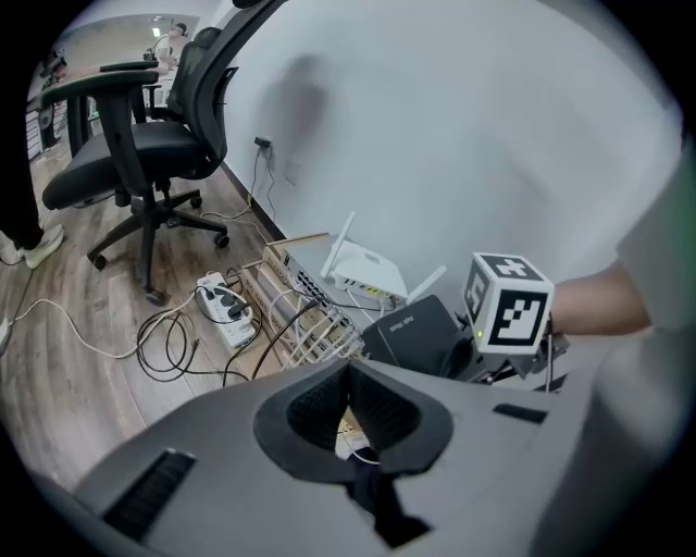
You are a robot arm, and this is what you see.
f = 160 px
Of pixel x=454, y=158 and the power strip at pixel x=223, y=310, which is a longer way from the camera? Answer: The power strip at pixel x=223, y=310
